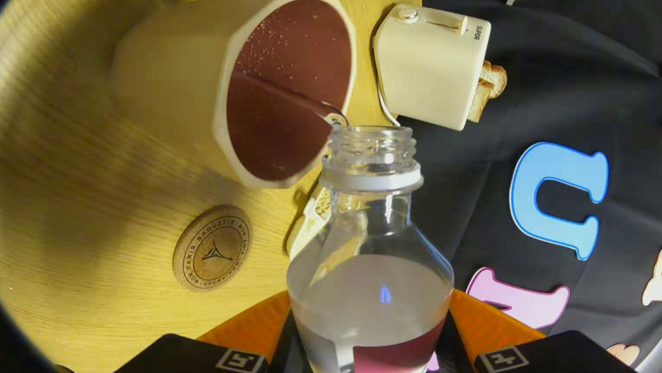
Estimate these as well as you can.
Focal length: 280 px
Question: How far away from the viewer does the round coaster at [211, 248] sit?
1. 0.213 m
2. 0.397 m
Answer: 1

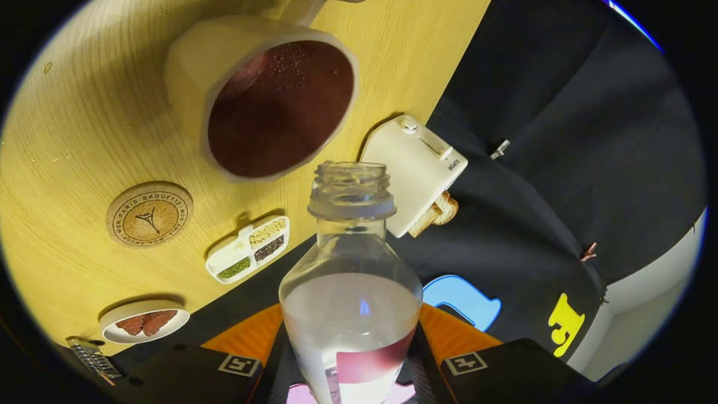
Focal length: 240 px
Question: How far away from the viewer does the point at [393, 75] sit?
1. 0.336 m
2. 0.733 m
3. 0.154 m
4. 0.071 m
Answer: 1

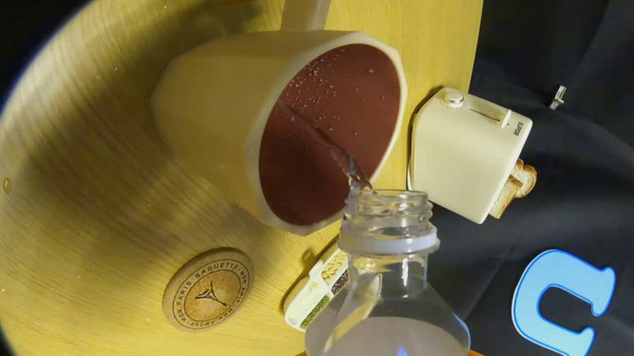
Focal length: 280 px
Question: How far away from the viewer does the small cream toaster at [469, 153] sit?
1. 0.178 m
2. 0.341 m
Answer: 2

